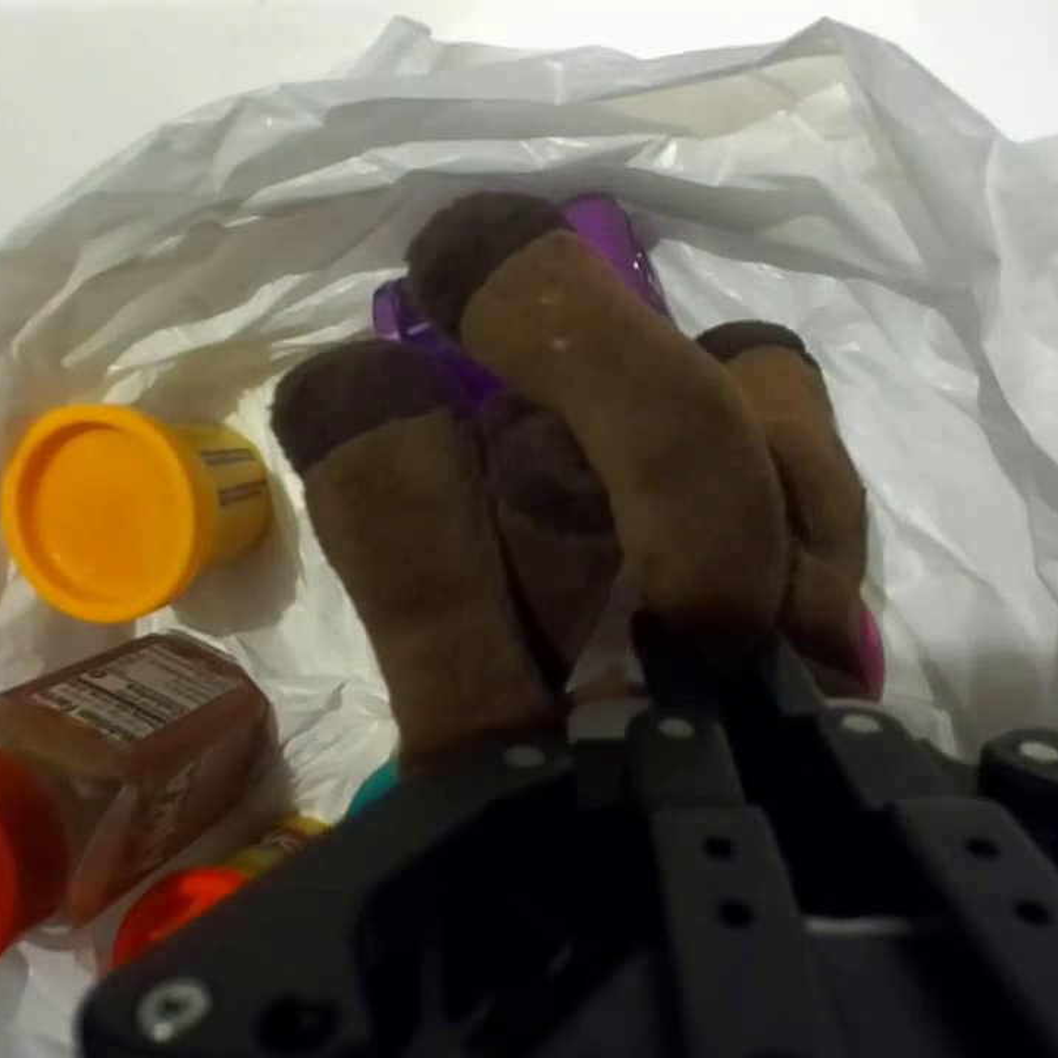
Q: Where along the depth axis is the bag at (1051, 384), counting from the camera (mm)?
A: Roughly 194 mm from the viewpoint.
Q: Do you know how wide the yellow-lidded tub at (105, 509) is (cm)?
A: It's about 6.4 cm across.
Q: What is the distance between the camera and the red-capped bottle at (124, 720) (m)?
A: Close to 0.246 m.
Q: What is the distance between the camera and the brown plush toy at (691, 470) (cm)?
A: 13.8 cm, roughly.
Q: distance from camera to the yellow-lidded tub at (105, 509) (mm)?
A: The depth is 251 mm.
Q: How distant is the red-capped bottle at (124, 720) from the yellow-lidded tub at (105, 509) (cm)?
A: The distance is about 4.9 cm.
